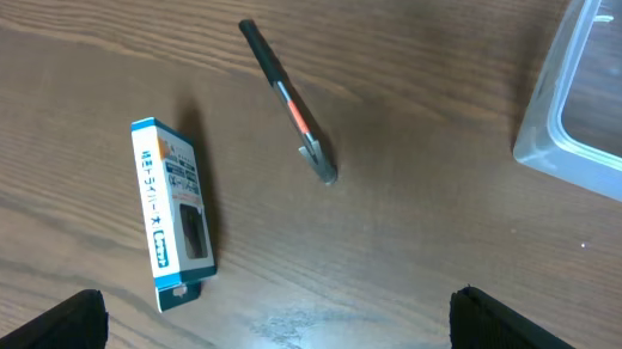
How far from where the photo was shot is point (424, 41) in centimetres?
37.1

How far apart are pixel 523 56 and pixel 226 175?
11.53 inches

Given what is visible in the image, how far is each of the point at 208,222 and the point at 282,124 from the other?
11.7 centimetres

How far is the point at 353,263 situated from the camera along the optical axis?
1.126ft

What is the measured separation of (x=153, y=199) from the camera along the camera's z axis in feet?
0.956

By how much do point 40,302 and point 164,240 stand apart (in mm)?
196

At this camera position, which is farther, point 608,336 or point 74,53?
point 74,53

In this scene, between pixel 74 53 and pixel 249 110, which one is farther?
pixel 74 53

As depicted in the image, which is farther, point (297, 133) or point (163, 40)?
point (163, 40)

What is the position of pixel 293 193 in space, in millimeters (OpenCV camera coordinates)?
(-17, 17, 359)

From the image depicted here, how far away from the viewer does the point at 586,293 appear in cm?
32.0

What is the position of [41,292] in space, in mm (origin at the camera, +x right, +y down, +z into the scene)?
(-269, 117, 370)

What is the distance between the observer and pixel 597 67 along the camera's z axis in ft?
1.146

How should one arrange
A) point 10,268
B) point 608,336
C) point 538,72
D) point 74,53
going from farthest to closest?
point 74,53
point 10,268
point 538,72
point 608,336

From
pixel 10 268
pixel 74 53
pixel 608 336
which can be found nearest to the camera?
pixel 608 336

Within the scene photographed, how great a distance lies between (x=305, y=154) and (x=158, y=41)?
0.224m

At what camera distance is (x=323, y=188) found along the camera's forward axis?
357 mm

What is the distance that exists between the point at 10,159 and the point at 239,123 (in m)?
0.259

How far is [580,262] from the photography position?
32.5cm

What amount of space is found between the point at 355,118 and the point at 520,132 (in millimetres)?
141

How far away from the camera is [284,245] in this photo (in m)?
0.352

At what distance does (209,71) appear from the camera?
15.32 inches

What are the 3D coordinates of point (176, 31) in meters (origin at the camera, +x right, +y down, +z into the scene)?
(-0.143, -0.152, 0.402)
